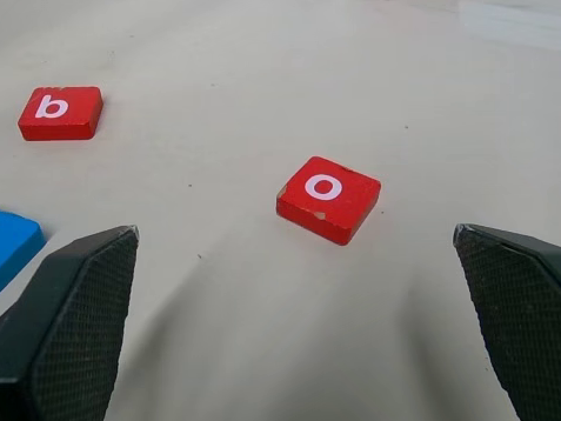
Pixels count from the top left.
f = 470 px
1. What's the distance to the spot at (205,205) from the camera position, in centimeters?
16.9cm
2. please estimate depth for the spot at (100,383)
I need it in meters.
0.077m
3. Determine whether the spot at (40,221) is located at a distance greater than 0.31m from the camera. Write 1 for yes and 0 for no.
0
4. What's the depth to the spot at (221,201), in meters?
0.170m
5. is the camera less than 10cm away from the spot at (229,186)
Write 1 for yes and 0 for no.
0
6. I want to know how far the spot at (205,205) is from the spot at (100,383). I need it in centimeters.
9.7cm
